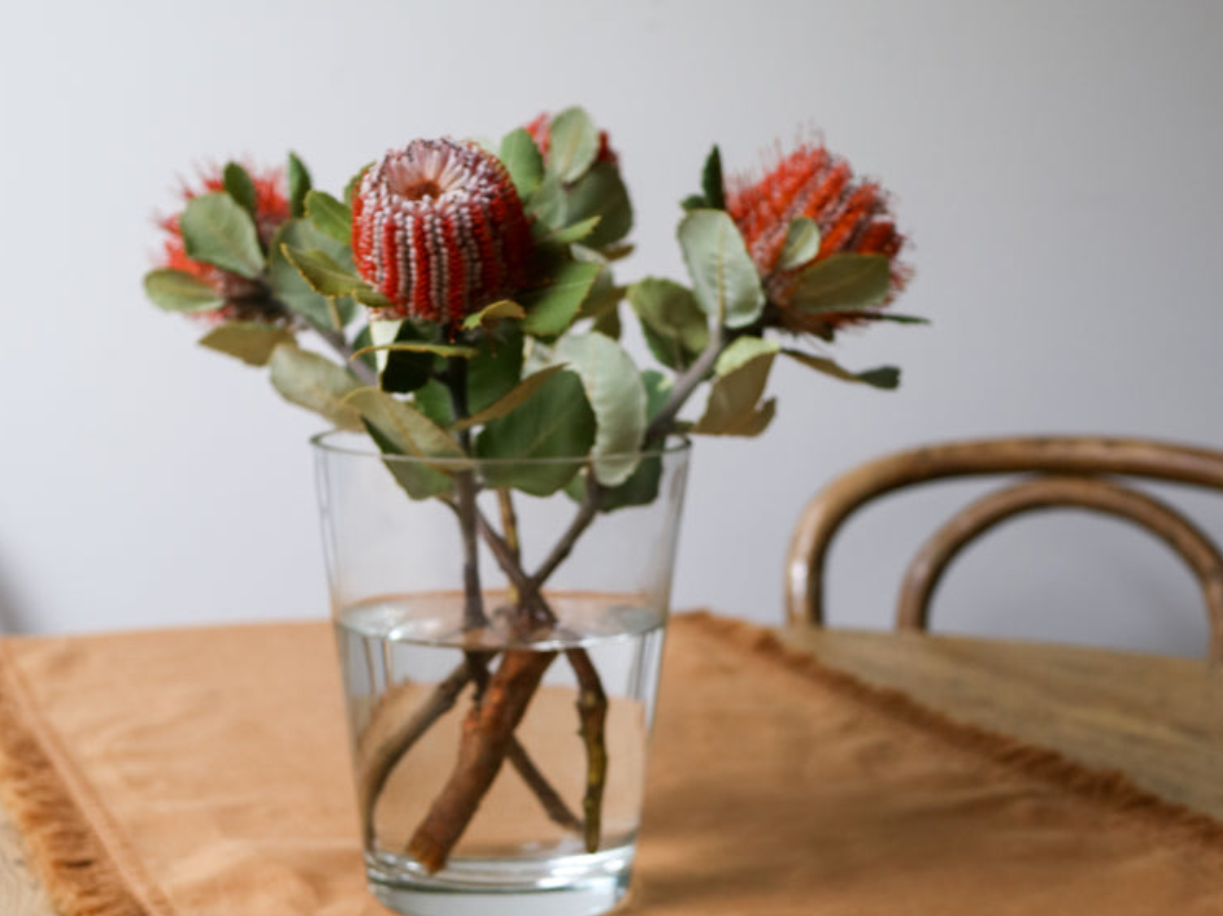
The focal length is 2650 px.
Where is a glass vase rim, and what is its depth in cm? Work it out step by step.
Pixel: (472, 463)
Edge pixels: (309, 442), (687, 455)
Apparent size = √((687 - 309)² + (455 - 442)²) = 378 px
Physical size ≈ 14.4 cm
Distance from the camera = focal length × physical size / apparent size = 2650 × 14.4 / 378 = 101.0 cm
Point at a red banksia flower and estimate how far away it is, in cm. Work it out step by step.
Pixel: (834, 219)
Edge pixels: (775, 162), (863, 321)
Apparent size = √((863 - 775)² + (321 - 162)²) = 182 px
Physical size ≈ 6.6 cm
Distance from the camera = focal length × physical size / apparent size = 2650 × 6.6 / 182 = 96.1 cm
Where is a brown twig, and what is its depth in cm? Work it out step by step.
Pixel: (478, 752)
Edge pixels: (424, 866), (534, 649)
Apparent size = √((534 - 424)² + (866 - 649)²) = 243 px
Physical size ≈ 9.2 cm
Distance from the camera = focal length × physical size / apparent size = 2650 × 9.2 / 243 = 100.3 cm
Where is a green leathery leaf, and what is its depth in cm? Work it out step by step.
Pixel: (610, 405)
Edge pixels: (596, 334), (626, 480)
Apparent size = √((626 - 596)² + (480 - 334)²) = 149 px
Physical size ≈ 5.4 cm
Distance from the camera = focal length × physical size / apparent size = 2650 × 5.4 / 149 = 96.0 cm
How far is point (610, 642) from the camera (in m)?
1.01
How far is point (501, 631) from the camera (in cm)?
100.2
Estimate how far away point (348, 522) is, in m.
1.01
